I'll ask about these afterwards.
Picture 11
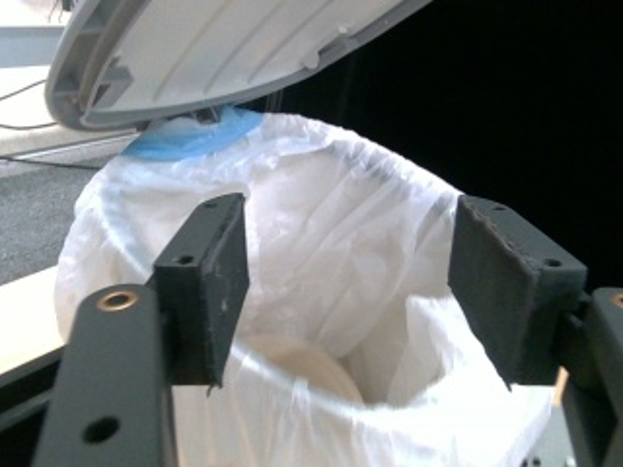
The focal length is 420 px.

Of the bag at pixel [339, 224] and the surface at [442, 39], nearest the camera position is the bag at pixel [339, 224].
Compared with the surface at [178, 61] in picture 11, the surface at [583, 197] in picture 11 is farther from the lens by 19.4 in.
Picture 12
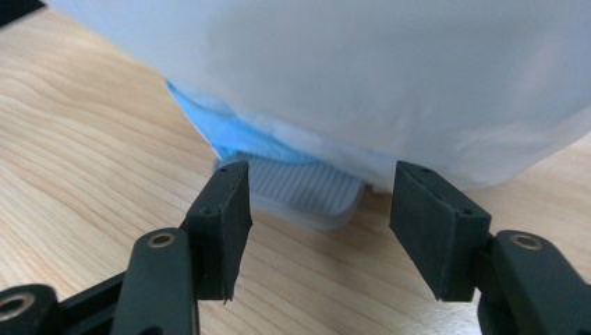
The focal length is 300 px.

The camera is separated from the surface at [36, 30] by 14.2 in.
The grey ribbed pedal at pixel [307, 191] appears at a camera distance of 4.9 in.
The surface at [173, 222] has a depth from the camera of 6.3 in.
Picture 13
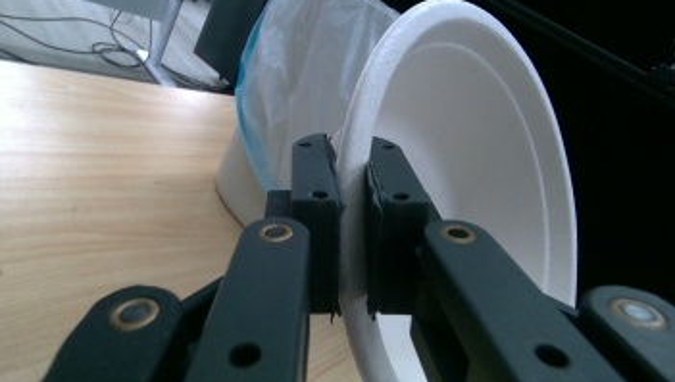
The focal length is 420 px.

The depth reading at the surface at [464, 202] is 8.3 in.
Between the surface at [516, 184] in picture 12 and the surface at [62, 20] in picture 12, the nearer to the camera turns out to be the surface at [516, 184] in picture 12.
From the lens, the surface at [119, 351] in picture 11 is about 2.5 in away.
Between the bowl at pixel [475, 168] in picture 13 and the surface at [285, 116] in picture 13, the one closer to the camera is the bowl at pixel [475, 168] in picture 13.
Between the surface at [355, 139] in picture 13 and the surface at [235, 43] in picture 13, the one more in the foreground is the surface at [355, 139] in picture 13.
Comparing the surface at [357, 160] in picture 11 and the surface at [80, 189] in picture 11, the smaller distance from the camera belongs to the surface at [357, 160] in picture 11.
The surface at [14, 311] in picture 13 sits 9.4 in from the camera.
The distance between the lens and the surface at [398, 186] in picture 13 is 3.6 in.
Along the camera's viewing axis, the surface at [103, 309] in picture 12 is 2.5 in out.
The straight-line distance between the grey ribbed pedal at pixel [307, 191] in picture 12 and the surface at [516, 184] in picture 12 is 4.1 in.
